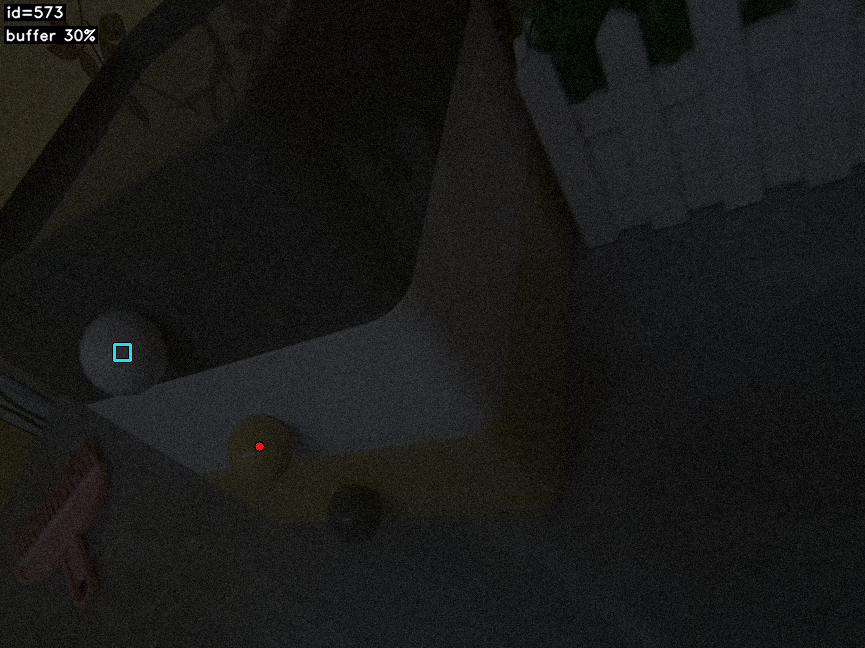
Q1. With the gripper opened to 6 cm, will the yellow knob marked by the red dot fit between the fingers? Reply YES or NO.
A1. YES

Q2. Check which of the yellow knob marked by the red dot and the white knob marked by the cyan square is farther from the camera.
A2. the yellow knob

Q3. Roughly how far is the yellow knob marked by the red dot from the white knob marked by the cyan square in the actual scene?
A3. 7.0 cm

